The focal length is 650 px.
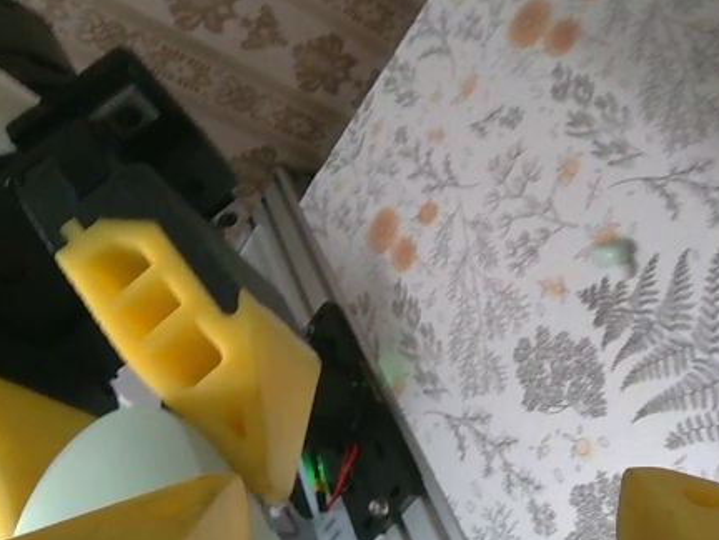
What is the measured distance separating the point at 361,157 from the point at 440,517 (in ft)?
1.079

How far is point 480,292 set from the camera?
1.468 ft

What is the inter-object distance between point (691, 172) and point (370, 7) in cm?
42.2

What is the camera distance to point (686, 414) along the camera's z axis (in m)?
0.312

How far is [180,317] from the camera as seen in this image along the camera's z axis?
0.128m

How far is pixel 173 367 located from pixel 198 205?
0.188 ft

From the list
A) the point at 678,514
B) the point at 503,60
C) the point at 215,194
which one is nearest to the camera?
the point at 678,514

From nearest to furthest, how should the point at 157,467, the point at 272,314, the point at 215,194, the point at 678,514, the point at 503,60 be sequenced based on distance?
the point at 678,514
the point at 157,467
the point at 272,314
the point at 215,194
the point at 503,60

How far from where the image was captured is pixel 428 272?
1.625 feet

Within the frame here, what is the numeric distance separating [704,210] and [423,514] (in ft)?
0.870

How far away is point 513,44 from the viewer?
0.482m

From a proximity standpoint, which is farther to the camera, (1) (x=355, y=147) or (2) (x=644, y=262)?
(1) (x=355, y=147)

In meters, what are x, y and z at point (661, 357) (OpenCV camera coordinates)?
(0.159, 0.046, 0.330)

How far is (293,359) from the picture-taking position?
13.7 cm

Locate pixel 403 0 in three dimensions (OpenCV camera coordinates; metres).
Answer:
(0.046, -0.279, 0.665)

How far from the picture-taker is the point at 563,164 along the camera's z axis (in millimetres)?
415

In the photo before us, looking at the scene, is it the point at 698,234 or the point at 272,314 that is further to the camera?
the point at 698,234

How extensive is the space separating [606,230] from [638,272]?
3.5 cm

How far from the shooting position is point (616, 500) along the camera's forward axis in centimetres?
33.1

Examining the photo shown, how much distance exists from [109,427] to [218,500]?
0.135ft

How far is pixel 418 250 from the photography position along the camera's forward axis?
0.512 meters

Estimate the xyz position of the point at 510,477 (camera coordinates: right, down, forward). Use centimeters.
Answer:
(9.1, 12.5, 38.9)
